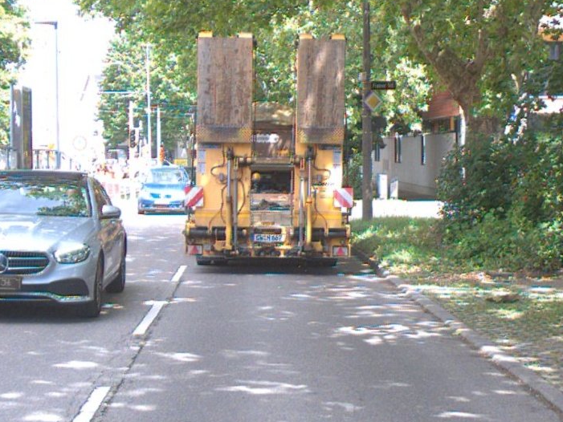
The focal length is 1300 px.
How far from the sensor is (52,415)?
8358 millimetres

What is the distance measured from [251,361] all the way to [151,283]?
7.69 m

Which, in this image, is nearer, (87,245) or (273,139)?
(87,245)

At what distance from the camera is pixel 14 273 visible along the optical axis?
13.6 meters

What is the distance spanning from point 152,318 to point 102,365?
3.34 meters

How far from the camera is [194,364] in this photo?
10785 millimetres

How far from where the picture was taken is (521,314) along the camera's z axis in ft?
46.1

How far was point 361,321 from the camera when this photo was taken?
1398cm

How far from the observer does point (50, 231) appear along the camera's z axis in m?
14.1

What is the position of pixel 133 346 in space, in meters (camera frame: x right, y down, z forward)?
(-1.34, 1.17, 11.83)

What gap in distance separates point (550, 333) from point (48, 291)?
204 inches

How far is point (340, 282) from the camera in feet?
62.3

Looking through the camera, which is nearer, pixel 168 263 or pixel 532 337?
pixel 532 337

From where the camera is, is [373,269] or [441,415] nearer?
[441,415]

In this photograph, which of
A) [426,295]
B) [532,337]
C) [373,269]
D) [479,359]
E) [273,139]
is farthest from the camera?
[273,139]

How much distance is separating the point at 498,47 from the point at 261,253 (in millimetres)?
5432

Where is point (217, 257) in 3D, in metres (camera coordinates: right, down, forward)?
(-0.96, 0.67, 19.44)

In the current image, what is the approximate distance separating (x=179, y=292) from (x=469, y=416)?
30.0 feet

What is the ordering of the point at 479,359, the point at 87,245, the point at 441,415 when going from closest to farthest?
1. the point at 441,415
2. the point at 479,359
3. the point at 87,245

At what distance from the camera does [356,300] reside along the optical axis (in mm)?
16423

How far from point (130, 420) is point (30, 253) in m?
5.63

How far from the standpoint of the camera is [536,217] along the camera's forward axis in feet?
65.2

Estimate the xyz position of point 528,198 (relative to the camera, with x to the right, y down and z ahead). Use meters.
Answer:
(3.76, -0.18, 19.70)
